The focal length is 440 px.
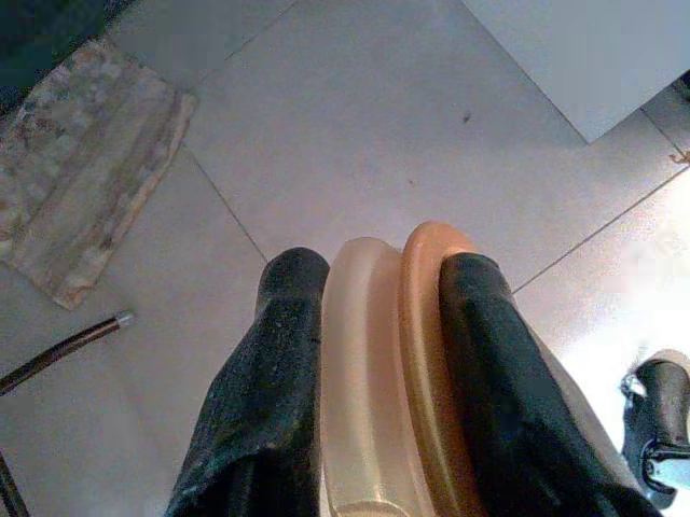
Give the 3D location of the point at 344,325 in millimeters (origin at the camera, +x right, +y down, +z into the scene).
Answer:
(-1, 13, 85)

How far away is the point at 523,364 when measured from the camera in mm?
63

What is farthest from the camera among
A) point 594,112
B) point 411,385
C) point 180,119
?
point 180,119

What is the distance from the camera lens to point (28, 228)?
0.75m

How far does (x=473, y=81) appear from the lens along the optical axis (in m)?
0.63

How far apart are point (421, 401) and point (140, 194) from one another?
2.515ft

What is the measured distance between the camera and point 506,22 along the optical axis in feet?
1.93

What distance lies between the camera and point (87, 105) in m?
0.74

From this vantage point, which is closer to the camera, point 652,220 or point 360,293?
point 360,293

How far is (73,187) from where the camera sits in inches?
29.38

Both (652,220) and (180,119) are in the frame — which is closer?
(652,220)

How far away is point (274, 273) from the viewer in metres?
0.10

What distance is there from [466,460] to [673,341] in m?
0.67

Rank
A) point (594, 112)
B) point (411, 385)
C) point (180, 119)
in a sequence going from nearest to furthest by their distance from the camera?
1. point (411, 385)
2. point (594, 112)
3. point (180, 119)

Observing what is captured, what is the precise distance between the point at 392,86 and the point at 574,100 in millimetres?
253

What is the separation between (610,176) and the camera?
0.60 meters

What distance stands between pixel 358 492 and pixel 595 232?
634 millimetres

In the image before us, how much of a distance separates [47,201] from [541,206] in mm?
803

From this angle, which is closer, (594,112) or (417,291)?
(417,291)

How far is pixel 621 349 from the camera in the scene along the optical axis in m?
0.59

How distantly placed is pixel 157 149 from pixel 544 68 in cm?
61.2

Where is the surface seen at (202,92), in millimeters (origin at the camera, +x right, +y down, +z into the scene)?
(-243, -277, 713)

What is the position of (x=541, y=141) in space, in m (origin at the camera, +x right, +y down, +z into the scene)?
(0.273, -0.168, 0.614)
